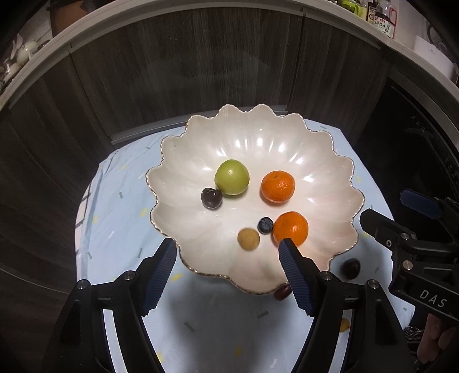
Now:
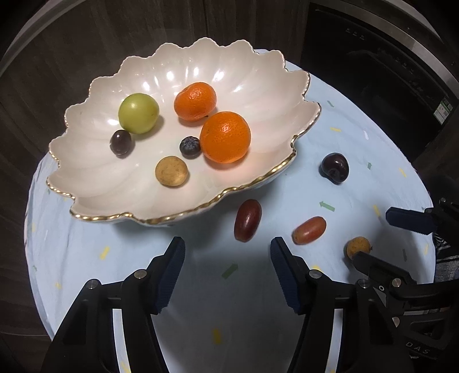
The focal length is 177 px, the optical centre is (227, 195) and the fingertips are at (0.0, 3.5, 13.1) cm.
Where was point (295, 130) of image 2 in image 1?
[335, 251]
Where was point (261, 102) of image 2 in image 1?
[322, 200]
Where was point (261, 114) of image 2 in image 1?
[319, 212]
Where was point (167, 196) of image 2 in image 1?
[242, 257]
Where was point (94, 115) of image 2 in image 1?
[187, 152]
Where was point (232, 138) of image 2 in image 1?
[295, 237]
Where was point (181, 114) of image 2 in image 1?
[265, 193]
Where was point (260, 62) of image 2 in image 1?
[334, 164]
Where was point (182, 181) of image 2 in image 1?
[254, 248]
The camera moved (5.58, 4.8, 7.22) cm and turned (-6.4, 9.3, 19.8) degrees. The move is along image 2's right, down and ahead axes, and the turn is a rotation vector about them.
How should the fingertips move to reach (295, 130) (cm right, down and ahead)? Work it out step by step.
In image 1: (335, 251)
Lens distortion: too large to triangulate
Depth by eye ≈ 11.8 cm
Right of the camera ≈ 5.1 cm
Down from the camera ≈ -4.8 cm
From the fingertips = (right, down, depth) - fingertips = (5.1, -4.8, 11.8) - (0.0, 3.5, 13.1) = (5.1, -8.3, -1.3) cm
Between the fingers? no
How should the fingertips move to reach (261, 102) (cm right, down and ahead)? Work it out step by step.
In image 1: (322, 200)
Lens distortion: too large to triangulate
Depth by eye ≈ 18.7 cm
Right of the camera ≈ 4.0 cm
Down from the camera ≈ -11.1 cm
From the fingertips = (right, down, depth) - fingertips = (4.0, -11.1, 18.7) - (0.0, 3.5, 13.1) = (4.0, -14.6, 5.6) cm
Between the fingers? no
